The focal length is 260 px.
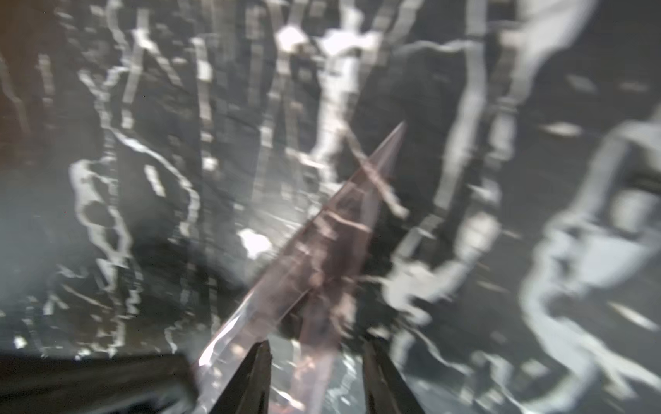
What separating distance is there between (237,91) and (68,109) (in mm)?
73

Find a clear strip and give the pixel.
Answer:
(319, 252)

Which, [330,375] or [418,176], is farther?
[330,375]

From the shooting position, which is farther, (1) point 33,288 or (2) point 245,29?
(1) point 33,288

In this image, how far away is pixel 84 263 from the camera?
119 millimetres

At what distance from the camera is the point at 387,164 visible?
0.264ft

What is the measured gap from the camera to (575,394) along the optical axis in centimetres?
9.4

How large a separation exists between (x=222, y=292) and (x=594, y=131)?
0.422 ft

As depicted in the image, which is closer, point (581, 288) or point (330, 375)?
point (581, 288)

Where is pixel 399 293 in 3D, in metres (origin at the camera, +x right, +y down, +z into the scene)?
(0.024, 0.028, 0.093)

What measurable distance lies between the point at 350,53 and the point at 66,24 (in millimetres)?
100

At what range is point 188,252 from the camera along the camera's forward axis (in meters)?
0.104

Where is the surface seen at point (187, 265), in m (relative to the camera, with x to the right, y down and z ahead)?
(-0.060, 0.023, 0.106)

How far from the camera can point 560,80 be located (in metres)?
0.068

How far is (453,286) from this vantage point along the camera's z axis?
0.089 metres

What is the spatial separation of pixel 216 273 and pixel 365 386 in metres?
0.069

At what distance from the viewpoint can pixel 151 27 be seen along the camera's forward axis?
0.080 meters

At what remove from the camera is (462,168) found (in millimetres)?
78
